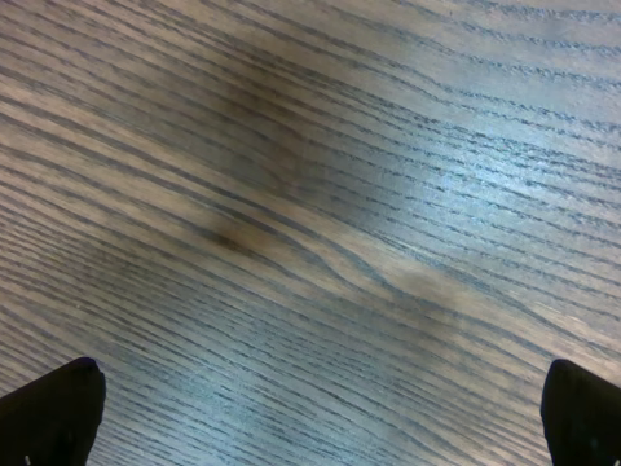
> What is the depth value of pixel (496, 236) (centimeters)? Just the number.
13.3
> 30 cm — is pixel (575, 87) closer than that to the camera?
Yes.
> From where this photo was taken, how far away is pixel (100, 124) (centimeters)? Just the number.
13.8
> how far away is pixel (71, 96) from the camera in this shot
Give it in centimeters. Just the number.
13.7
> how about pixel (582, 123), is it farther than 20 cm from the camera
No.
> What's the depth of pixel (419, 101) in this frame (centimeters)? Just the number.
12.9
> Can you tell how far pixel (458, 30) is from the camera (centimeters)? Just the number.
12.5
